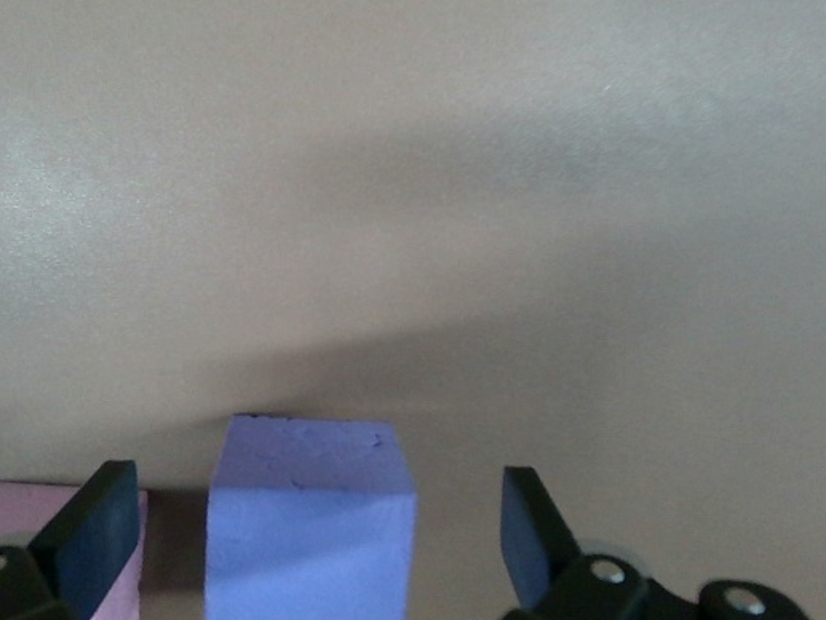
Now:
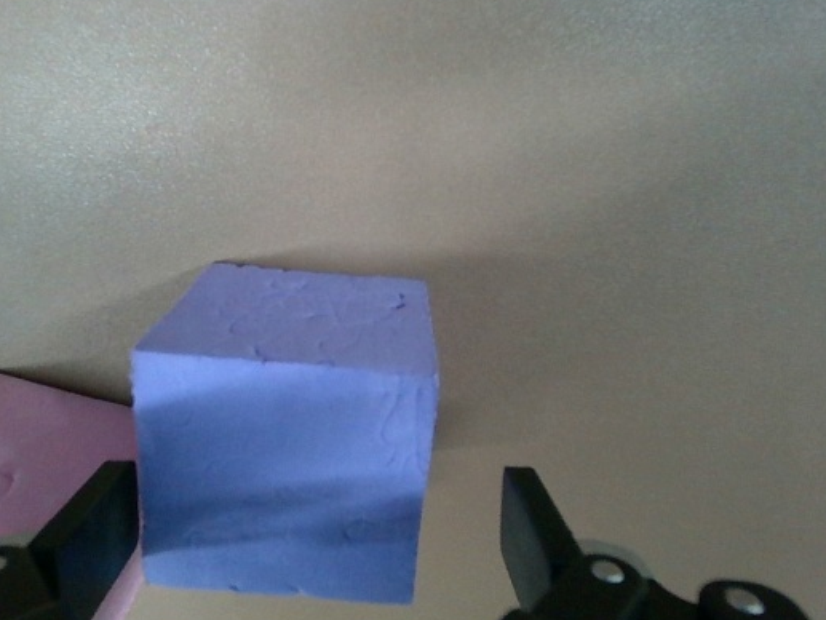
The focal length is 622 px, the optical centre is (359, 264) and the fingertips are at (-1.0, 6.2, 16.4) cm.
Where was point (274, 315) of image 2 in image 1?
[294, 455]
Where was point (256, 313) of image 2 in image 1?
[281, 454]
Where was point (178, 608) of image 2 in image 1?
out of view
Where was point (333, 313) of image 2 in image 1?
[334, 452]
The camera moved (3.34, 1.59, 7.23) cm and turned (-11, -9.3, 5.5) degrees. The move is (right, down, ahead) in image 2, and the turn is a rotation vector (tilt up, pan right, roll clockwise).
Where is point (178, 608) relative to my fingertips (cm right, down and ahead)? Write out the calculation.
Match in image 1: out of view, so can't triangulate
Depth by eye ≈ 21.9 cm
Right of the camera ≈ -6.5 cm
Down from the camera ≈ 12.3 cm
Offset = (right, down, depth) - fingertips = (-6.5, 12.3, 21.9) - (-1.0, 6.2, 16.4) = (-5.5, 6.1, 5.5) cm
Would the fingertips close on that exact spot? no
